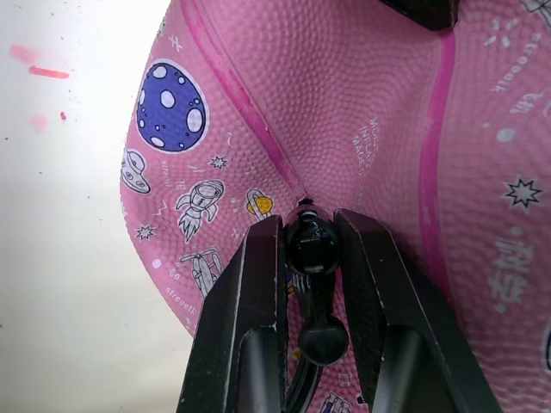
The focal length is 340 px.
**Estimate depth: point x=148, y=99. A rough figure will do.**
approximately 88 mm

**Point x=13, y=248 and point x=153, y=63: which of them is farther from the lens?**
point x=13, y=248

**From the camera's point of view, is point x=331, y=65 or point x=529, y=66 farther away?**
point x=331, y=65

